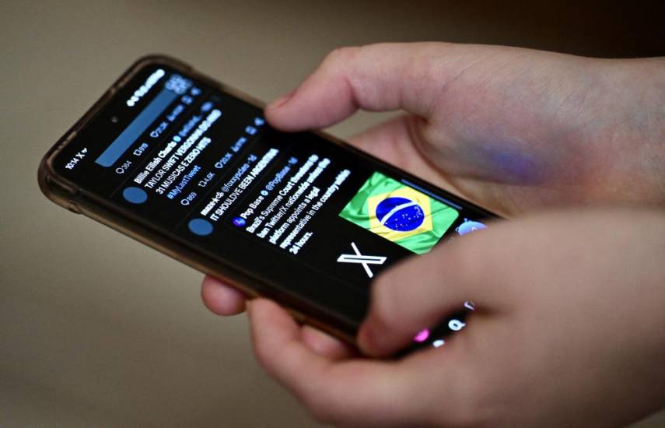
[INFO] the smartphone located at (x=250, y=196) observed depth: 38.7 centimetres
